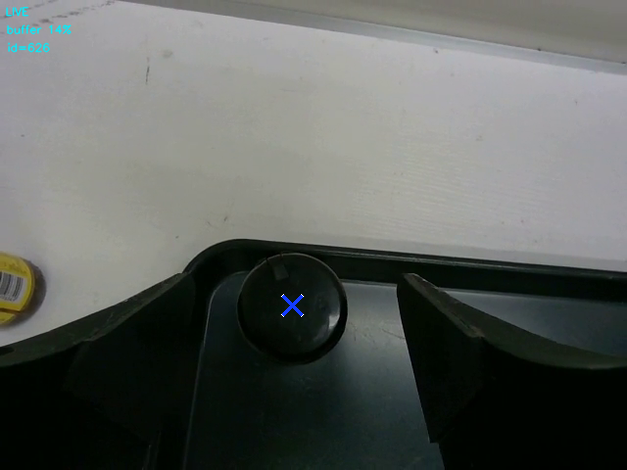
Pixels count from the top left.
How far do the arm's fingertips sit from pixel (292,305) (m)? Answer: Around 0.011 metres.
